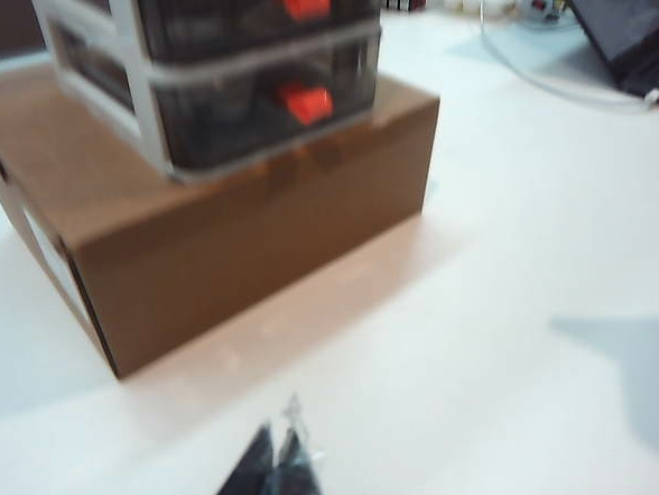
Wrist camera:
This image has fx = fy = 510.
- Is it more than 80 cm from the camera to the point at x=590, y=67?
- No
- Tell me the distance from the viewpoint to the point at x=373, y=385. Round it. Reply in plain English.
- 26 cm.
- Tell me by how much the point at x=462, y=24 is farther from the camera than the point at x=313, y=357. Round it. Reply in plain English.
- About 47 cm.
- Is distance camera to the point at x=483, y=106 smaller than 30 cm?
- No
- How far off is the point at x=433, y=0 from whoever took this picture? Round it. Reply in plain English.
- Maybe 79 cm.
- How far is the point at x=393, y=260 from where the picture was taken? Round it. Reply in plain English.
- 34 cm from the camera.
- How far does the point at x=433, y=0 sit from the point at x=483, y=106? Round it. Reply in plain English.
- About 35 cm apart.
